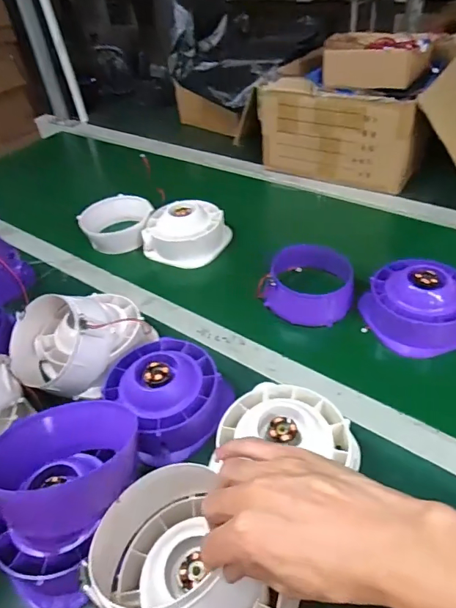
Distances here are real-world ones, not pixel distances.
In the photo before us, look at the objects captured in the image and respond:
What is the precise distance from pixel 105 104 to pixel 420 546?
1.39 m

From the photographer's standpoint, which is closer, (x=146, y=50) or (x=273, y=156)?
(x=273, y=156)

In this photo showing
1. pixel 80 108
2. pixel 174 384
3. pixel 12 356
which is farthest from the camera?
pixel 80 108

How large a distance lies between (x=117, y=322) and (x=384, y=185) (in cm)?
56.7

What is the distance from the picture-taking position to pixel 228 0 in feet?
3.73

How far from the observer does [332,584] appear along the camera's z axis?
0.717ft

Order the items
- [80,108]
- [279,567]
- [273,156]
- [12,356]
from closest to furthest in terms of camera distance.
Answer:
1. [279,567]
2. [12,356]
3. [273,156]
4. [80,108]

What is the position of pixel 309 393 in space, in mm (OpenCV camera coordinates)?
(86, 95, 466)

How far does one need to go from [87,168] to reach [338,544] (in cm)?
133.1

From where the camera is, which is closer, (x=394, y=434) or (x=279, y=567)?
(x=279, y=567)

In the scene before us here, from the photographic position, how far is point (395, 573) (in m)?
0.21

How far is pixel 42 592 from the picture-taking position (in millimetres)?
391

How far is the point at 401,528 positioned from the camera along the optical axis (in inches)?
8.67

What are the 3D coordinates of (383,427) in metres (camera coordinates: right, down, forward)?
(0.172, 0.137, 0.490)

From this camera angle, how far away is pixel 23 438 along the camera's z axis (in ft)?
1.33

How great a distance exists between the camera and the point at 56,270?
76.8 centimetres

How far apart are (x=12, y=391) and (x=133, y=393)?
0.460ft

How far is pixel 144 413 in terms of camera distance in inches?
18.32

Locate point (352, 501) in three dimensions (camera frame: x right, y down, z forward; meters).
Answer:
(0.067, 0.106, 0.237)

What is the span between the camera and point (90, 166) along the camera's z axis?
1.35m

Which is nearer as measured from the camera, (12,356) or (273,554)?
(273,554)

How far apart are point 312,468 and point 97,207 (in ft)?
2.22

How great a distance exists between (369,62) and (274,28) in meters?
0.42
